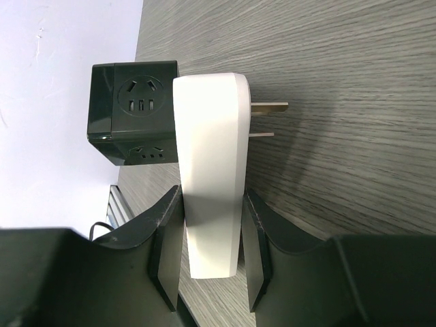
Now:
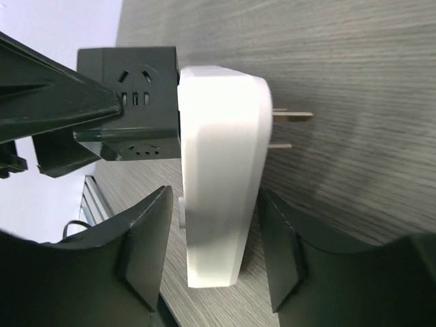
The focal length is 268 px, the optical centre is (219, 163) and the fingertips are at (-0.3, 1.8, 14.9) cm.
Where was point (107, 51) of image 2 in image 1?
[117, 67]
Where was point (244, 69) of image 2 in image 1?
[237, 66]
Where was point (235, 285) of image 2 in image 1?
[236, 276]
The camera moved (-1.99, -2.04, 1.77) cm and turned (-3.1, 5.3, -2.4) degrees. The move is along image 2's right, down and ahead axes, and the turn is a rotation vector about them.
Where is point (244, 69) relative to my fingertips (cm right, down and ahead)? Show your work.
In image 1: (237, 66)
Lens distortion: small
Corrected for the turn = (237, 66) rotated by (3.1, -5.3, 2.4) degrees = (217, 50)
Shift in x = 217 - 244 = -27 px
Pixels from centre = 217 - 219 = -2 px
Depth = (focal length * move right - pixels from centre * move ahead) / shift = (268 * (-1.99) - (-2) * 1.77) / (-27) = (-533.32 - (-3.54)) / (-27) = -529.78 / (-27) = 19.6 cm
Right of the camera = (x - centre x) * depth / focal length = (244 - 219) * 19.6 / 268 = 1.8 cm
Down from the camera = (y - centre y) * depth / focal length = (69 - 163) * 19.6 / 268 = -6.9 cm
From the fingertips = (right, down, depth) - fingertips = (1.8, -6.9, 19.6) - (-0.3, 1.8, 14.9) = (2.1, -8.7, 4.7) cm
Would closing now pinch that exact spot? no
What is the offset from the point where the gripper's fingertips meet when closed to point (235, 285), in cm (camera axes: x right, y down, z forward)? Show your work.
In image 1: (236, 276)
Lens distortion: small
Corrected for the turn = (236, 276) rotated by (3.1, -5.3, 2.4) degrees = (207, 259)
Shift in x = 207 - 235 = -28 px
Pixels from centre = 207 - 219 = -12 px
Depth = (focal length * move right - pixels from centre * move ahead) / shift = (268 * (-1.99) - (-12) * 1.77) / (-28) = (-533.32 - (-21.24)) / (-28) = -512.08 / (-28) = 18.3 cm
Right of the camera = (x - centre x) * depth / focal length = (235 - 219) * 18.3 / 268 = 1.1 cm
Down from the camera = (y - centre y) * depth / focal length = (285 - 163) * 18.3 / 268 = 8.3 cm
From the fingertips = (right, down, depth) - fingertips = (1.1, 8.3, 18.3) - (-0.3, 1.8, 14.9) = (1.4, 6.5, 3.4) cm
Would closing now pinch that exact spot? no
